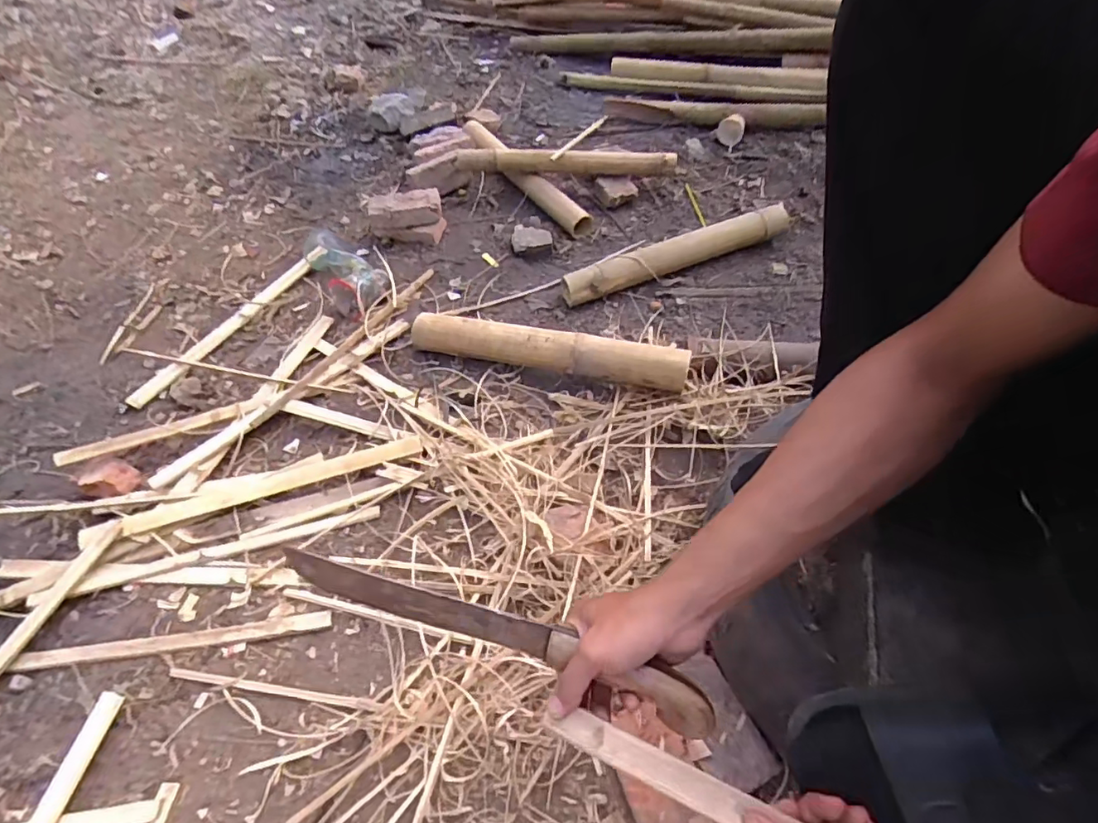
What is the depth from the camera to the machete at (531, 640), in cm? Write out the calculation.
Opposite edges: (284, 548), (714, 723)
Real span parallel to the image plane ≈ 39.2 cm
Span in pixels = sqrt((714 - 284)^2 + (723 - 548)^2) = 464 px
Focal length ≈ 550 px
Distance = focal length * real span / span in pixels = 550 * 39.2 / 464 = 46.5 cm
